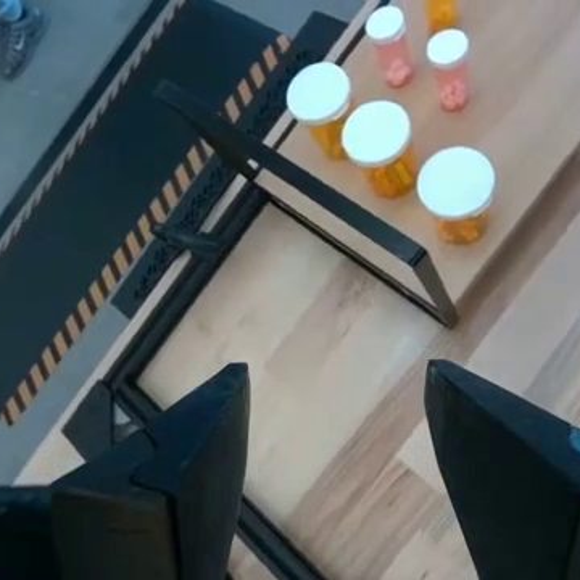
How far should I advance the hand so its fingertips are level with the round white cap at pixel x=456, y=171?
0.225 meters
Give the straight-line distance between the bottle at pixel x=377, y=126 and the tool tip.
0.269 meters
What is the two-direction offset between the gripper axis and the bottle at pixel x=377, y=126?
right by 0.047 meters / up by 0.043 meters
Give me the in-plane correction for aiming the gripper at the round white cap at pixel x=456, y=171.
right by 0.091 meters / up by 0.018 meters
